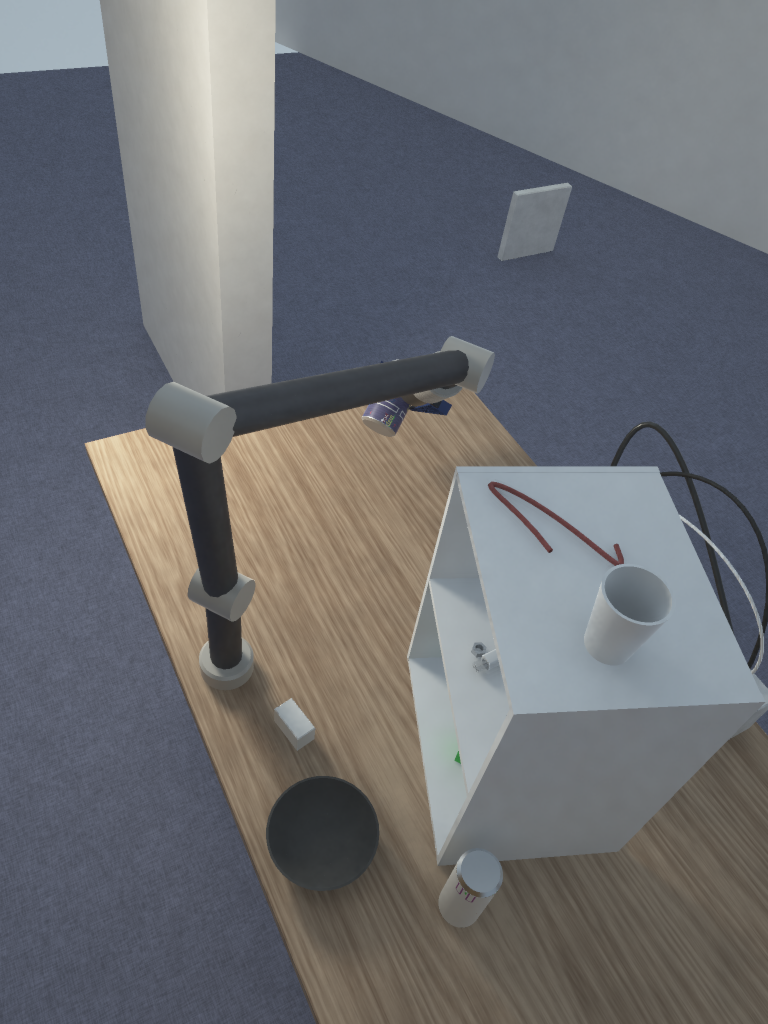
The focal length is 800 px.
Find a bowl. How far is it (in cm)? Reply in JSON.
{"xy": [322, 833], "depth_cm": 103.2}
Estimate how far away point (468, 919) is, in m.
0.948
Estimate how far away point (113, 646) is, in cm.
207.2
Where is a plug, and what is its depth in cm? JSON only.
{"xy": [486, 661], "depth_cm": 97.1}
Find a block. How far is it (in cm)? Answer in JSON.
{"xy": [294, 724], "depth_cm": 109.1}
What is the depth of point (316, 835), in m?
1.029
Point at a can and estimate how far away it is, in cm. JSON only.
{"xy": [470, 887], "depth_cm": 88.4}
